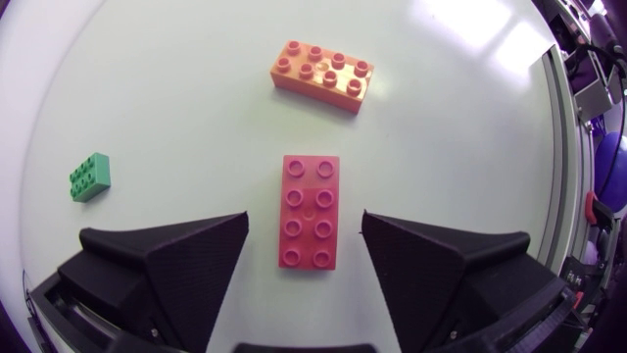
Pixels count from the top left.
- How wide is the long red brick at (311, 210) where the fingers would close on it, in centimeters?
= 3.0
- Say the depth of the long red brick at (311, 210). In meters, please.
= 0.115
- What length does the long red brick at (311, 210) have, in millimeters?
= 62
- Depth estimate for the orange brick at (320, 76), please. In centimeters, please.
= 13.3
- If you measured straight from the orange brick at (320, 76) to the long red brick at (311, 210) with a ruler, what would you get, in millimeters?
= 81
